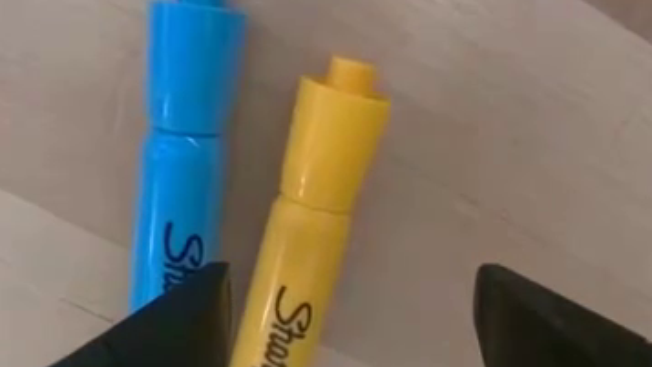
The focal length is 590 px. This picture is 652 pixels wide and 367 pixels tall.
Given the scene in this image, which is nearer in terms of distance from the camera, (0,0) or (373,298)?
(0,0)

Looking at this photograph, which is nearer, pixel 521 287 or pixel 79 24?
pixel 521 287

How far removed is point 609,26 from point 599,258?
50 millimetres

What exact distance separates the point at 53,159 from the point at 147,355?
0.07m

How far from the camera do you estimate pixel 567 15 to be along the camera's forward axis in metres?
0.12

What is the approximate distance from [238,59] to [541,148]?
0.217 ft

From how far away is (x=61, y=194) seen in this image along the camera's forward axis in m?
0.12

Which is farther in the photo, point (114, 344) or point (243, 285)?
point (243, 285)

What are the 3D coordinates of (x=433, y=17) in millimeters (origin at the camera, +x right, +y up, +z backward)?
(21, 33, -119)

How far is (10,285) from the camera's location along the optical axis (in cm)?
12.9

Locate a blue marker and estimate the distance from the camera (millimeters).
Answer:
(183, 146), 109 millimeters

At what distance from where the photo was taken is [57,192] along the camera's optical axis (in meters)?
0.12

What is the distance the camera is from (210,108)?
0.11 meters

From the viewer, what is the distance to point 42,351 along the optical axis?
0.13m

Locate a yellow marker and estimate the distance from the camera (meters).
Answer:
(294,293), 0.116 meters

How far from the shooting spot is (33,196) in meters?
0.12

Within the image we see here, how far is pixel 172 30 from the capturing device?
0.335 feet

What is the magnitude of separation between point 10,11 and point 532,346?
0.11 meters

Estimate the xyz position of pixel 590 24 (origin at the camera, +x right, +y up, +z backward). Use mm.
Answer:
(53, 32, -121)
